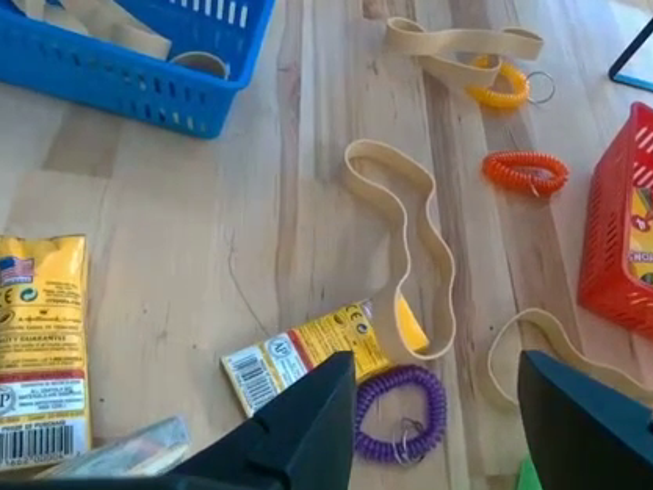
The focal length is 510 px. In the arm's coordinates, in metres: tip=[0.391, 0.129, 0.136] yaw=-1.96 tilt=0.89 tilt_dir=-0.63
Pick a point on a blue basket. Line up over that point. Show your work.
Blue basket: pixel (93, 57)
Going straight down, the gripper lands at: (333, 466)
Error right in the image ≈ -0.131 m
Error up in the image ≈ 0.160 m
Image right, in the arm's axes = (cos(yaw), sin(yaw)) = (cos(-1.96), sin(-1.96)) = (-0.379, -0.925)
Image up, in the arm's axes = (-sin(yaw), cos(yaw)) = (0.925, -0.379)
Move = error right × image right + error up × image up = -0.131 × (-0.379, -0.925) + 0.160 × (0.925, -0.379) = (0.198, 0.061) m
Goal = tip + move = (0.391, 0.129) + (0.198, 0.061) = (0.589, 0.190) m
Length of the move = √(0.198² + 0.061²) = 0.207 m
Lined up to begin with (within 0.02 m)? 0.207 ≥ 0.02, so no
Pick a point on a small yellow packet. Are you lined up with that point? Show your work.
Small yellow packet: pixel (298, 353)
Going straight down, the gripper lands at: (333, 466)
Error right in the image ≈ -0.023 m
Error up in the image ≈ 0.047 m
Image right, in the arm's axes = (cos(yaw), sin(yaw)) = (cos(-1.96), sin(-1.96)) = (-0.379, -0.925)
Image up, in the arm's axes = (-sin(yaw), cos(yaw)) = (0.925, -0.379)
Move = error right × image right + error up × image up = -0.023 × (-0.379, -0.925) + 0.047 × (0.925, -0.379) = (0.052, 0.003) m
Goal = tip + move = (0.391, 0.129) + (0.052, 0.003) = (0.443, 0.132) m
Length of the move = √(0.052² + 0.003²) = 0.052 m
Lined up (within 0.02 m)? 0.052 ≥ 0.02, so no
